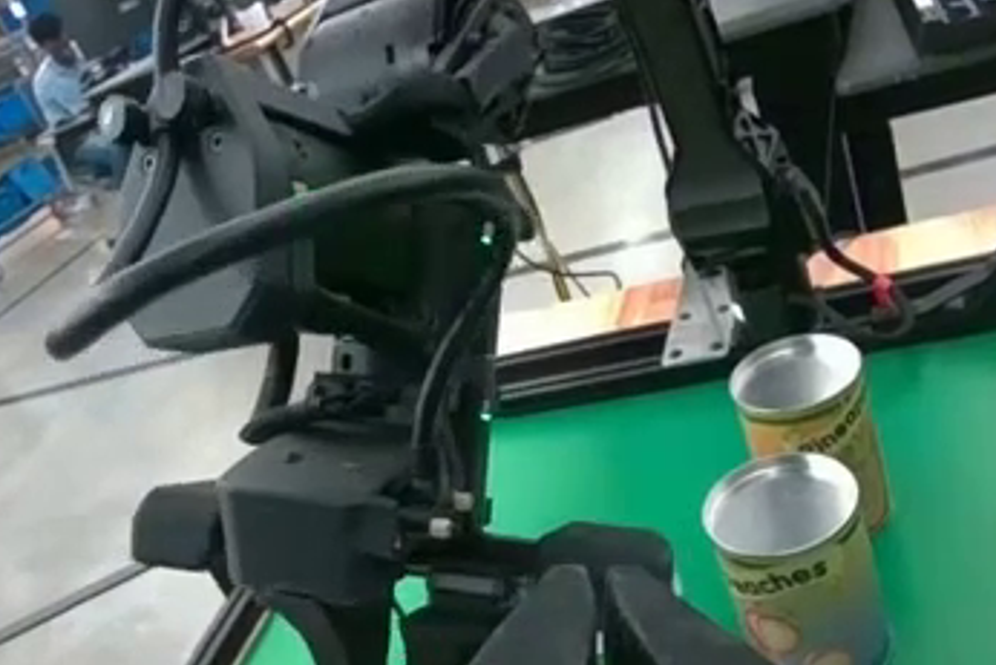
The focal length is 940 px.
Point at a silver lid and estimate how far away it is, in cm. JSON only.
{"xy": [781, 505], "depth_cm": 41.5}
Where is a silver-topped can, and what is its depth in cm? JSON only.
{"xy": [795, 387], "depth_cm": 47.7}
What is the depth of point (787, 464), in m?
0.42
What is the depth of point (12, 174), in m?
5.18
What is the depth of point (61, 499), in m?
3.07
